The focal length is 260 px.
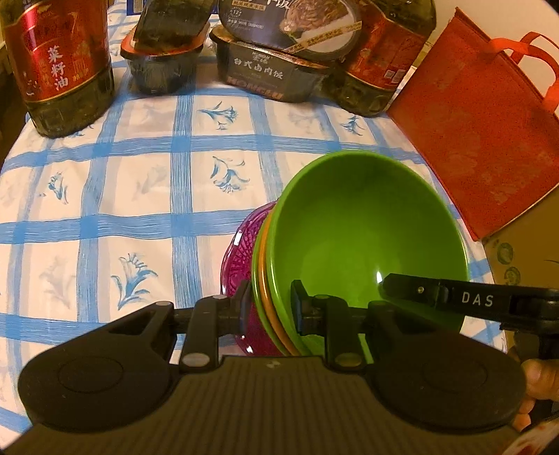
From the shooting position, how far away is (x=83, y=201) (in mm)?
247

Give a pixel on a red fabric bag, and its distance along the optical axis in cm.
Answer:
(481, 133), 30.9 cm

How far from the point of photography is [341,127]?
1.334 ft

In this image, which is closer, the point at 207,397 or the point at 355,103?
the point at 207,397

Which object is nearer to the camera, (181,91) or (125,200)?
(125,200)

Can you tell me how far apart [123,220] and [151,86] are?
0.725ft

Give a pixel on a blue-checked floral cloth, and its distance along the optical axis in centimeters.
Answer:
[139,195], 26.9 centimeters

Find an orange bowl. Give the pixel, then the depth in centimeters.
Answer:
(267, 298), 12.8 centimeters

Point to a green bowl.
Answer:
[367,224]

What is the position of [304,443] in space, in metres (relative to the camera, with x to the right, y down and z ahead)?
(0.006, 0.041, 0.035)

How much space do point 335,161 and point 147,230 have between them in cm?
20.1

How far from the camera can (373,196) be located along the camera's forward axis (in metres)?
0.19

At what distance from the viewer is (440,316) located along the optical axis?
0.14m

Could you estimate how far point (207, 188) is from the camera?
0.966 ft

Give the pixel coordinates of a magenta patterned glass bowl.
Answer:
(241, 252)

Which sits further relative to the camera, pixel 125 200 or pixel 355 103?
pixel 355 103

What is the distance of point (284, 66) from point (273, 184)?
0.595 feet

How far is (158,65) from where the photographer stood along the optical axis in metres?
0.30

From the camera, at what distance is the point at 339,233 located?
0.657 feet

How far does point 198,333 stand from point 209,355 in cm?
1.3

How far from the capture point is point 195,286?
24.2 centimetres

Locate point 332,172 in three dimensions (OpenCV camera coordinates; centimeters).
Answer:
(4.0, -3.3, 17.1)
